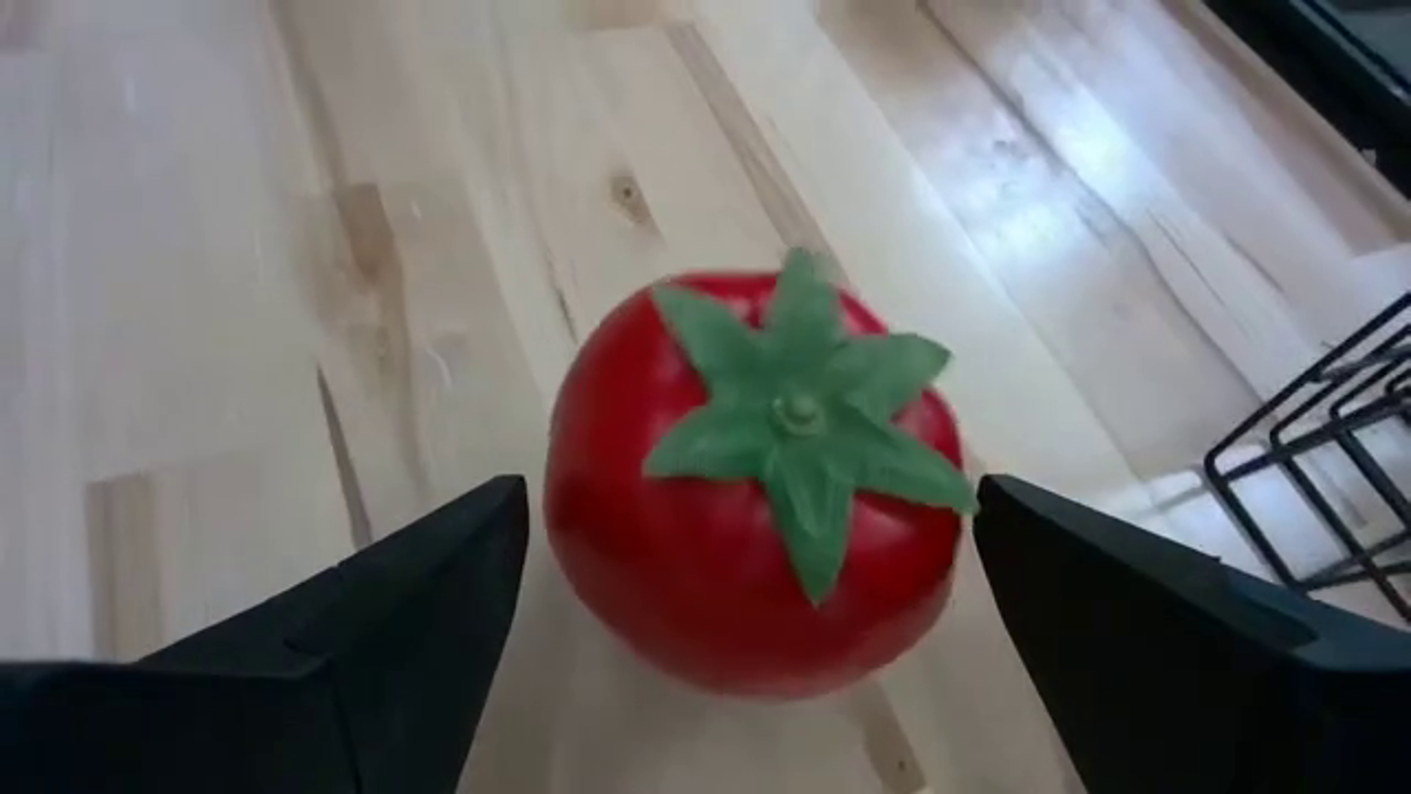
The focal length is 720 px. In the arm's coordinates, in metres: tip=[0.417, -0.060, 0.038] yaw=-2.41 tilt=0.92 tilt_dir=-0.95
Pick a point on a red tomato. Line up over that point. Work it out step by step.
Red tomato: at (750, 519)
Where the gripper would land: (772, 514)
Error right in the image ≈ -0.007 m
Error up in the image ≈ -0.007 m
Image right, in the arm's axes = (cos(yaw), sin(yaw)) = (cos(-2.41), sin(-2.41)) = (-0.744, -0.668)
Image up, in the arm's axes = (-sin(yaw), cos(yaw)) = (0.668, -0.744)
Move = error right × image right + error up × image up = -0.007 × (-0.744, -0.668) + (-0.007) × (0.668, -0.744) = (0.001, 0.010) m
Target = tip + move = (0.417, -0.060) + (0.001, 0.010) = (0.418, -0.050) m
Distance to move = √(0.001² + 0.010²) = 0.010 m
Already lined up (within 0.02 m)? 0.010 < 0.02, so yes
